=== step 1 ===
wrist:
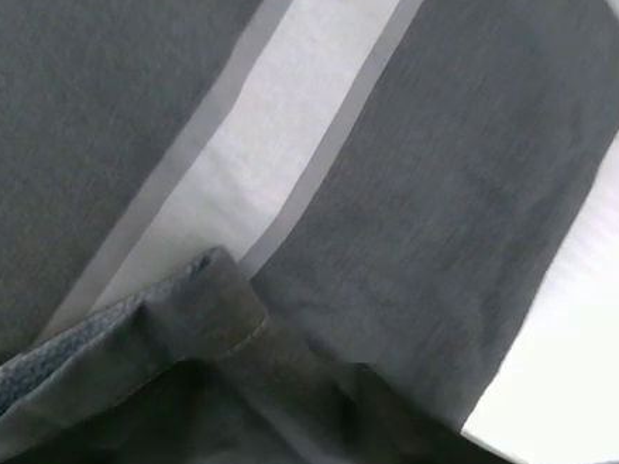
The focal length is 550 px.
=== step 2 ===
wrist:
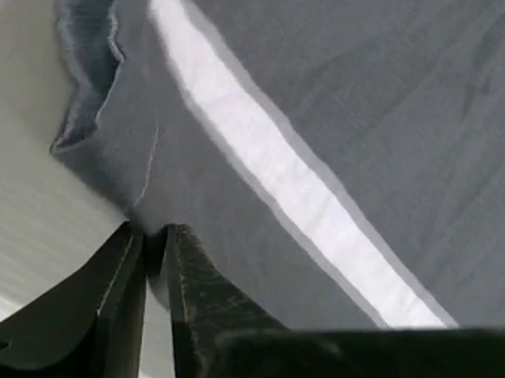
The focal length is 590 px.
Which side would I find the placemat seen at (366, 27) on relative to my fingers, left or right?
right

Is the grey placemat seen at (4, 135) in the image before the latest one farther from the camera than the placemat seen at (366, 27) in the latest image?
no

